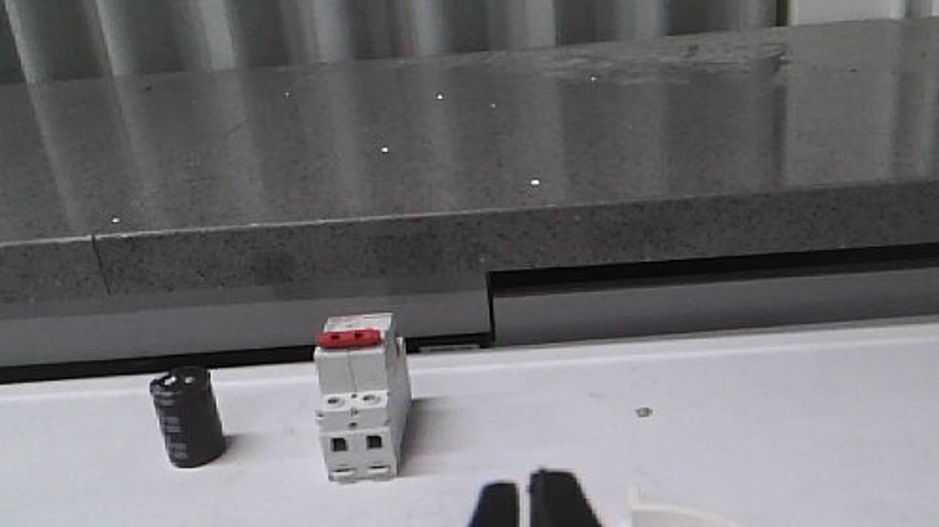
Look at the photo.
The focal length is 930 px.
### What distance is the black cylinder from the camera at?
19 inches.

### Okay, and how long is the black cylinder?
2 inches.

